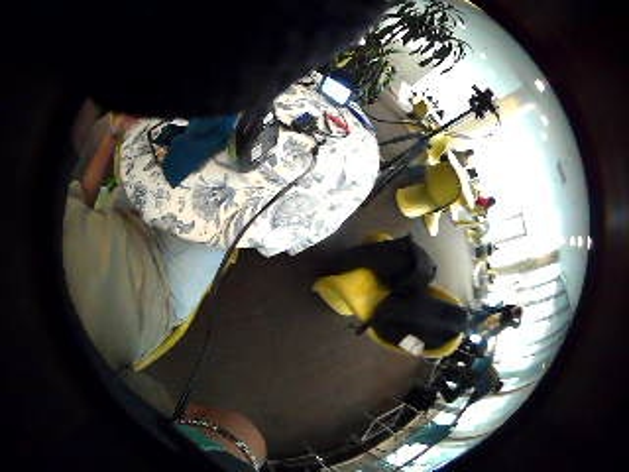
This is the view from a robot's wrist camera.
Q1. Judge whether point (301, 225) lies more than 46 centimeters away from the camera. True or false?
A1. false

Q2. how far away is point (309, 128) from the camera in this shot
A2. 37.9 centimeters

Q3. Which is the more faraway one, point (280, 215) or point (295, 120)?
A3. point (295, 120)

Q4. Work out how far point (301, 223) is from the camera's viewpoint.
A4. 31.8 centimeters

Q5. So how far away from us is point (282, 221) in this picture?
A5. 29.8 centimeters

